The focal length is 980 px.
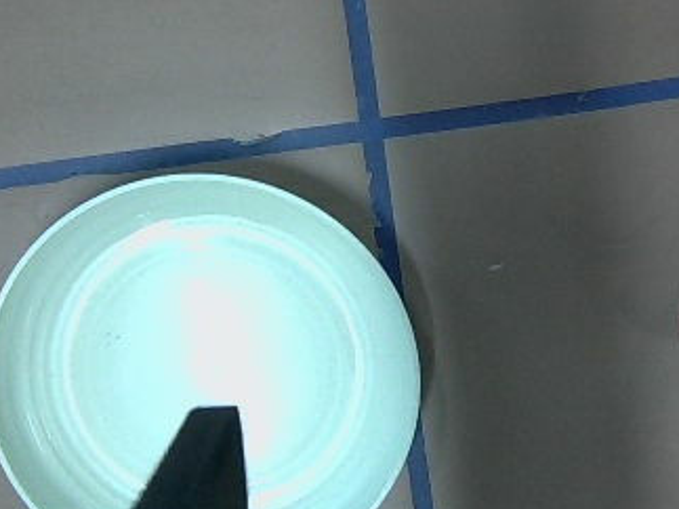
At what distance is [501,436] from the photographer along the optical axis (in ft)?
1.608

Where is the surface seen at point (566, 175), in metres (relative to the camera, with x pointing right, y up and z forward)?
(0.108, 0.037, 0.458)

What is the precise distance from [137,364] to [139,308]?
1.11 inches

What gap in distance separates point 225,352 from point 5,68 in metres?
0.165

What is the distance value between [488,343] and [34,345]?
21.3cm

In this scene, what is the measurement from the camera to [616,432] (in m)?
0.486

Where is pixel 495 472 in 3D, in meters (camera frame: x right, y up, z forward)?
(0.078, -0.109, 0.495)

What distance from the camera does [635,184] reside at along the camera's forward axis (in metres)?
0.456

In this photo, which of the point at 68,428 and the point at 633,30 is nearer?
the point at 633,30

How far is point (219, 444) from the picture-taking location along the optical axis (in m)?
0.137

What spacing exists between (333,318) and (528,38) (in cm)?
16.1

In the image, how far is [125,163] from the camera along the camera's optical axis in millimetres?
471

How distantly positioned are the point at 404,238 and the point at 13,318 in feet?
0.596

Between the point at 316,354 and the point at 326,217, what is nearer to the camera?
the point at 326,217

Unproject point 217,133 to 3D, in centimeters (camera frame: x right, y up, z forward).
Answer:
(-5.6, 5.6, 46.4)

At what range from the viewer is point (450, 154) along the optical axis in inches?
18.07

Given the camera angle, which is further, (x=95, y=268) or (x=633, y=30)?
(x=95, y=268)

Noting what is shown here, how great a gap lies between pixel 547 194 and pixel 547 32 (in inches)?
3.01

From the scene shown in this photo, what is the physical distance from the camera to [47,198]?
1.566ft

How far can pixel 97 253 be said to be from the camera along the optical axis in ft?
1.540

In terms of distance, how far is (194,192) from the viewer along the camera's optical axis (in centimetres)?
45.5
